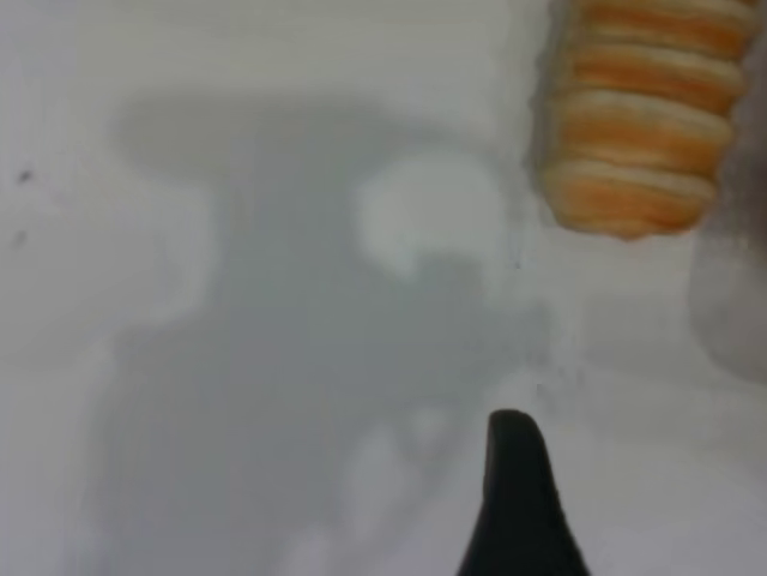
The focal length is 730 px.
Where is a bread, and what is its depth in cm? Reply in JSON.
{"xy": [595, 197], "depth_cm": 24.9}
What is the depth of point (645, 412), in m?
0.29
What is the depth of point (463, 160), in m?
0.27
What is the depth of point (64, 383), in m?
0.25
